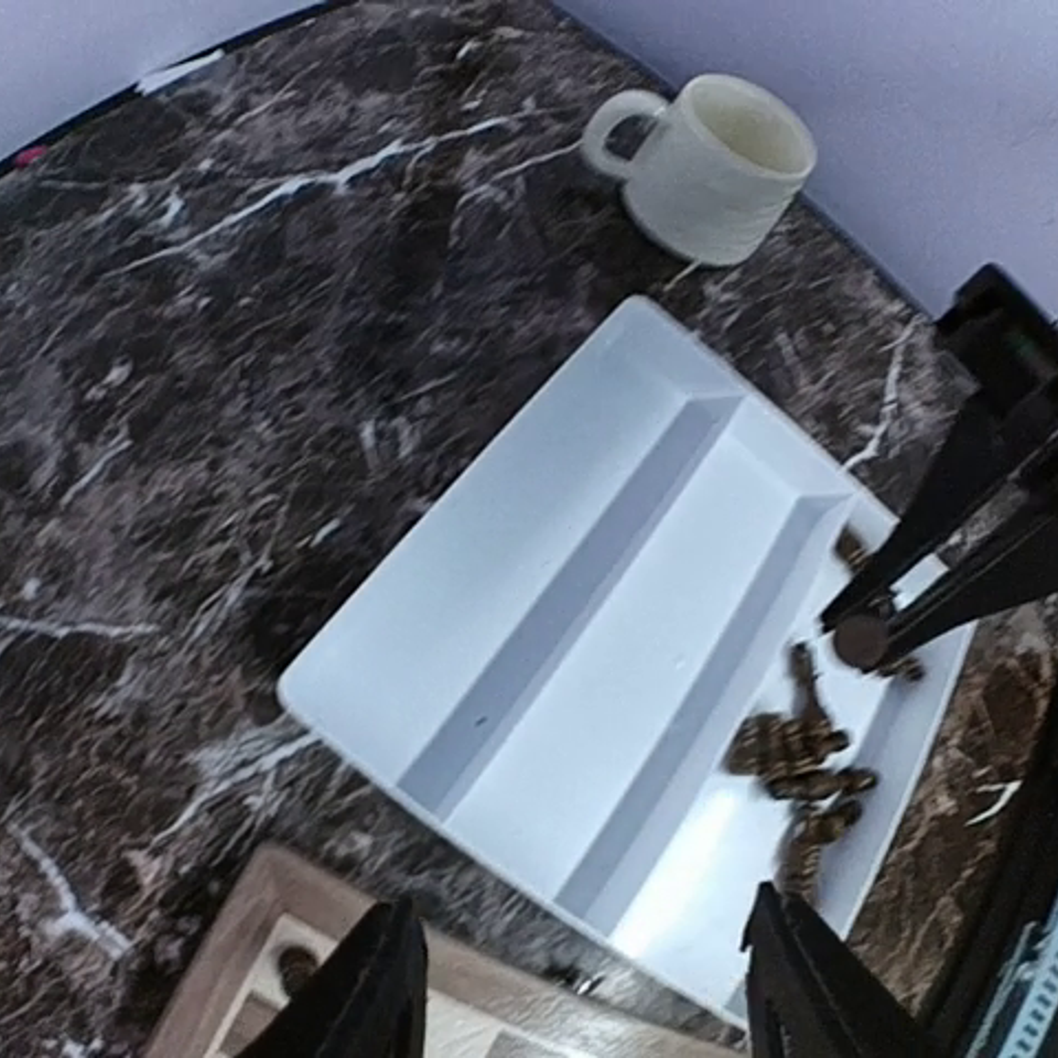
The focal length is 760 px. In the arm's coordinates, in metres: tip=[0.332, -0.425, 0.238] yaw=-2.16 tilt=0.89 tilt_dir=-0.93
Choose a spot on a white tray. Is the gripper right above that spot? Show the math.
White tray: at (547, 671)
Spot straight below the gripper: (380, 866)
Gap right in the image: about 0.070 m
Gap up in the image: about 0.088 m
Image right, in the arm's axes = (cos(yaw), sin(yaw)) = (cos(-2.16), sin(-2.16)) = (-0.556, -0.831)
Image up, in the arm's axes = (-sin(yaw), cos(yaw)) = (0.831, -0.556)
Move = gap right * image right + gap up * image up = 0.070 * (-0.556, -0.831) + 0.088 * (0.831, -0.556) = (0.034, -0.107) m
Target = tip + move = (0.332, -0.425) + (0.034, -0.107) = (0.366, -0.532) m
Distance to move = sqrt(0.034^2 + (-0.107)^2) = 0.112 m
Lined up (within 0.02 m)? 0.112 >= 0.02, so no
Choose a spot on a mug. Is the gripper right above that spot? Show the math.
Mug: at (728, 155)
Spot straight below the gripper: (380, 866)
Gap right in the image: about 0.143 m
Gap up in the image: about 0.354 m
Image right, in the arm's axes = (cos(yaw), sin(yaw)) = (cos(-2.16), sin(-2.16)) = (-0.556, -0.831)
Image up, in the arm's axes = (-sin(yaw), cos(yaw)) = (0.831, -0.556)
Move = gap right * image right + gap up * image up = 0.143 * (-0.556, -0.831) + 0.354 * (0.831, -0.556) = (0.215, -0.316) m
Target = tip + move = (0.332, -0.425) + (0.215, -0.316) = (0.547, -0.741) m
Distance to move = sqrt(0.215^2 + (-0.316)^2) = 0.382 m
Lined up (within 0.02 m)? 0.382 >= 0.02, so no
